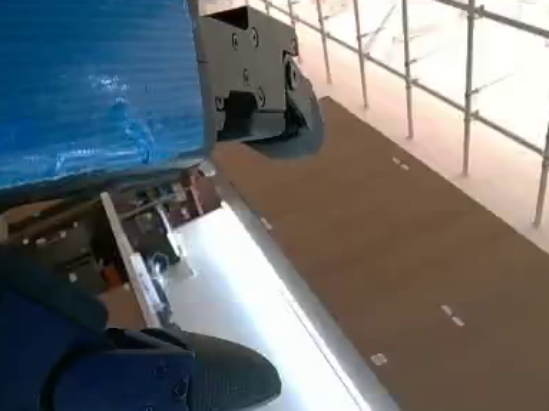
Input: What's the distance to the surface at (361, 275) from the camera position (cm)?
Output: It's about 235.6 centimetres away.
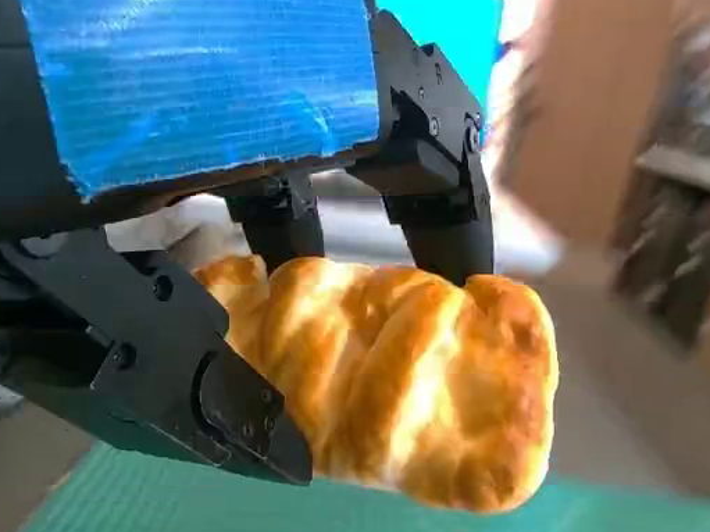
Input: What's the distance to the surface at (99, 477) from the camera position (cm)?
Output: It's about 39.7 centimetres away.
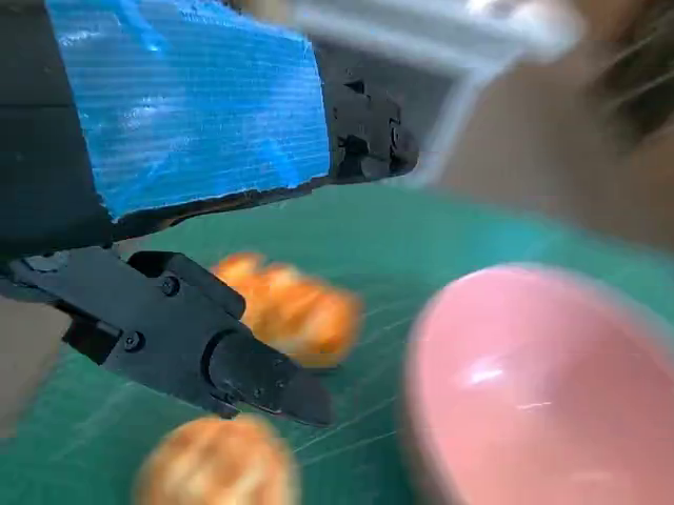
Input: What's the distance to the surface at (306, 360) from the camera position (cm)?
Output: It's about 27.7 centimetres away.
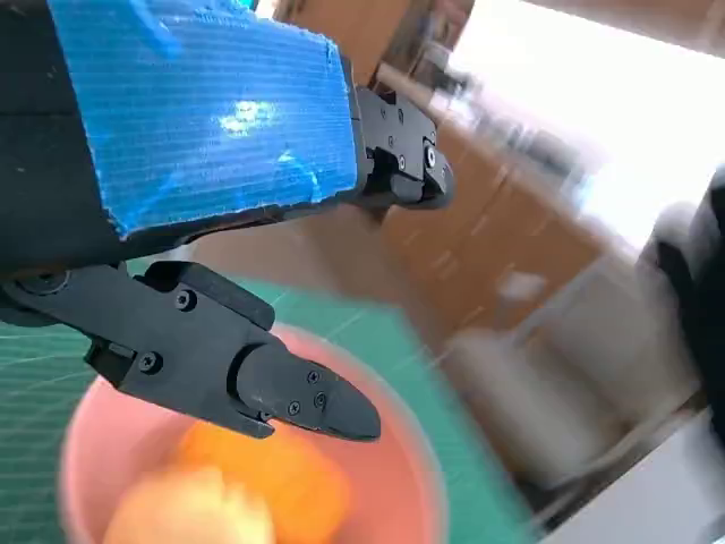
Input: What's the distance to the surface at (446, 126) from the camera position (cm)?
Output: It's about 237.8 centimetres away.
